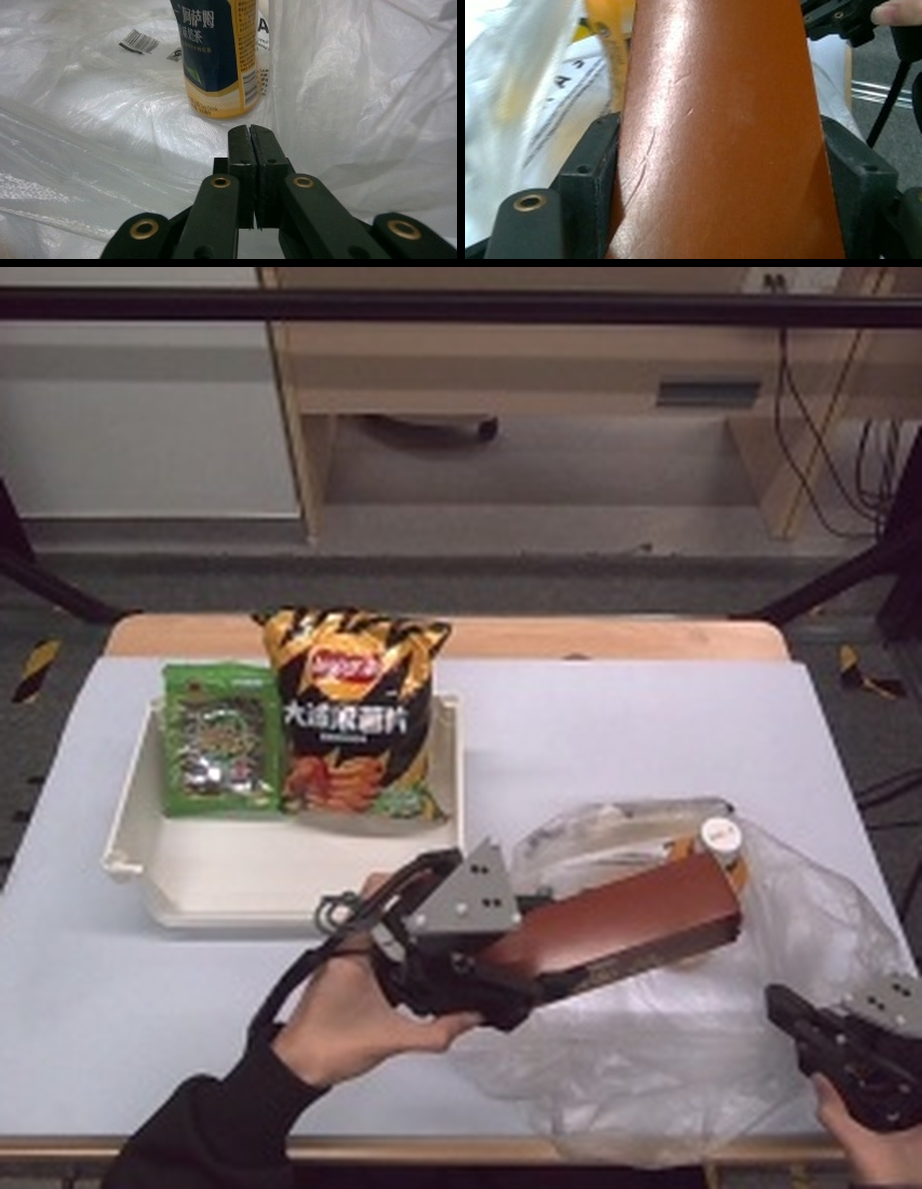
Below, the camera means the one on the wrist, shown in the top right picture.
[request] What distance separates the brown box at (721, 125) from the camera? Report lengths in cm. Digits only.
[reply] 9.0
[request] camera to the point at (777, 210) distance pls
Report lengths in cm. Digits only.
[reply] 8.0
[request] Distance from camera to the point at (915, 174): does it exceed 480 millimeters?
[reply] yes
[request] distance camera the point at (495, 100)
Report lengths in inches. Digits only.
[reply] 6.6
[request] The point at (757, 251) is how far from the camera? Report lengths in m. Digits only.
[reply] 0.076
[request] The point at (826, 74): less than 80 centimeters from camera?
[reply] yes
